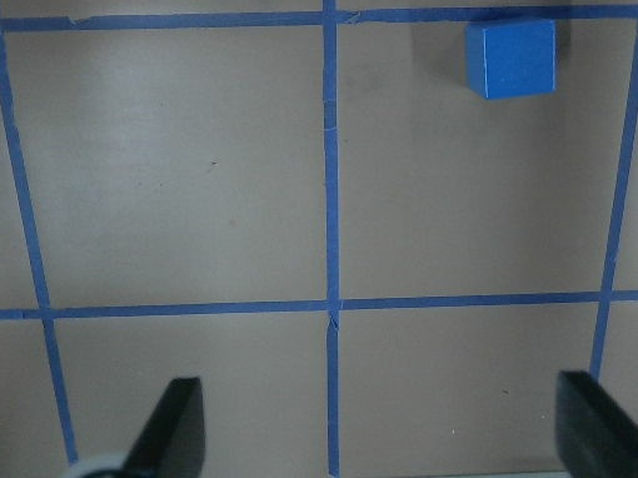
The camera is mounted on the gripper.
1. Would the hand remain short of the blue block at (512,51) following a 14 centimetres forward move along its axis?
Yes.
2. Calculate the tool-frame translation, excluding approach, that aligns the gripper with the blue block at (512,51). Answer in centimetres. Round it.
right by 11, up by 12
